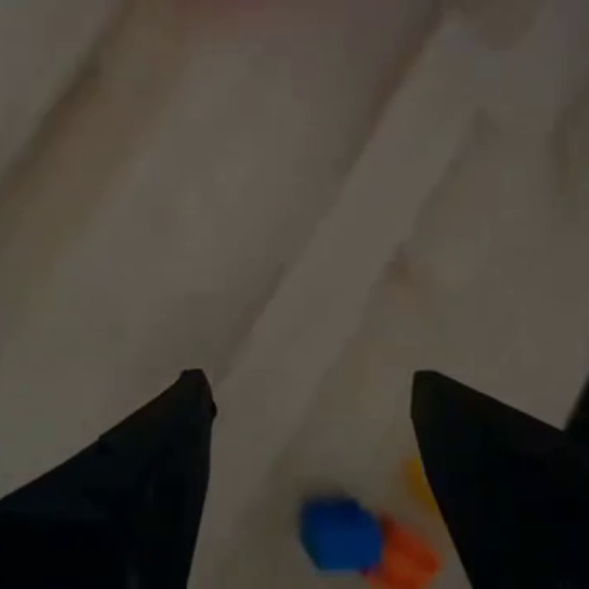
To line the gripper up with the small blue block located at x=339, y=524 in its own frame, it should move 2.4 centimeters to the right and 13.4 centimeters down.
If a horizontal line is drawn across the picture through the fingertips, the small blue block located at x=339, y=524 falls below it.
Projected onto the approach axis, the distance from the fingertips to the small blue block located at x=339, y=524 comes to 10.7 centimeters.
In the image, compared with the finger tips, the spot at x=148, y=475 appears lower.
